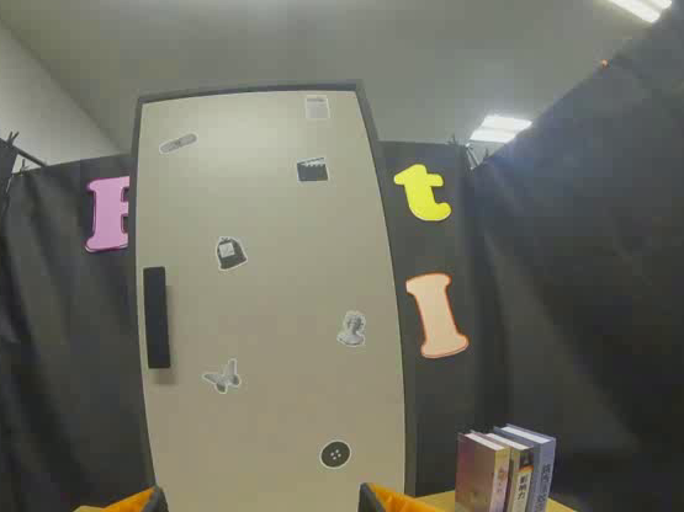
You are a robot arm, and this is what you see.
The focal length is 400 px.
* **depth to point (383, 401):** 0.438 m
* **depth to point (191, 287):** 0.439 m
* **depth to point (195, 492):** 0.364 m
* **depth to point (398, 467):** 0.417 m
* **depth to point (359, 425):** 0.425 m
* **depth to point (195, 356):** 0.416 m
